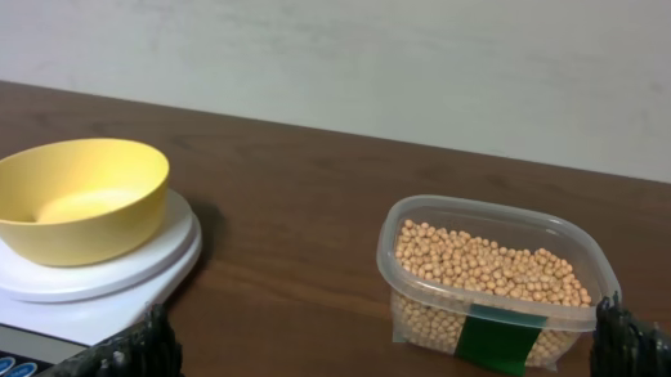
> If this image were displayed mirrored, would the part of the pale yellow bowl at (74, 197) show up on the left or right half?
right
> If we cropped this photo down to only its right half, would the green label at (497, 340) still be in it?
yes
